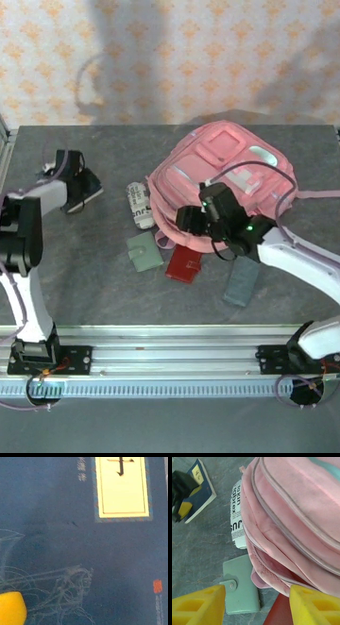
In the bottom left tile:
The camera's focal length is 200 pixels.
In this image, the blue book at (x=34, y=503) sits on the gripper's left.
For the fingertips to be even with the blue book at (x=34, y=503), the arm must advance 31 millimeters.
